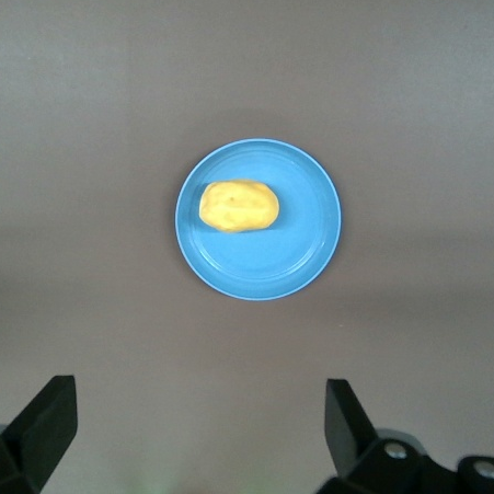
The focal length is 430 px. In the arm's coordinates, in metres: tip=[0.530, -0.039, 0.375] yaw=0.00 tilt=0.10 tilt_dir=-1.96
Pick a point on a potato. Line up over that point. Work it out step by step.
Potato: pixel (238, 205)
Spot straight below the gripper: (230, 226)
Gap right in the picture ≈ 0.008 m
Gap up in the picture ≈ 0.025 m
Picture right, in the arm's axes = (cos(yaw), sin(yaw)) = (cos(0.00), sin(0.00)) = (1.000, 0.000)
Picture up, in the arm's axes = (-sin(yaw), cos(yaw)) = (0.000, 1.000)
Move = gap right × picture right + gap up × picture up = 0.008 × (1.000, 0.000) + 0.025 × (0.000, 1.000) = (0.008, 0.025) m
New position = tip + move = (0.530, -0.039) + (0.008, 0.025) = (0.538, -0.014) m
Distance to move = √(0.008² + 0.025²) = 0.026 m
Already lined up (within 0.02 m)? 0.026 ≥ 0.02, so no
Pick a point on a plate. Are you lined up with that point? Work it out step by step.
Plate: pixel (296, 253)
Spot straight below the gripper: (230, 226)
Gap right in the picture ≈ 0.081 m
Gap up in the picture ≈ -0.045 m
Picture right, in the arm's axes = (cos(yaw), sin(yaw)) = (cos(0.00), sin(0.00)) = (1.000, 0.000)
Picture up, in the arm's axes = (-sin(yaw), cos(yaw)) = (0.000, 1.000)
Move = gap right × picture right + gap up × picture up = 0.081 × (1.000, 0.000) + (-0.045) × (0.000, 1.000) = (0.081, -0.045) m
New position = tip + move = (0.530, -0.039) + (0.081, -0.045) = (0.611, -0.084) m
Distance to move = √(0.081² + (-0.045)²) = 0.093 m
Lined up (within 0.02 m)? 0.093 ≥ 0.02, so no
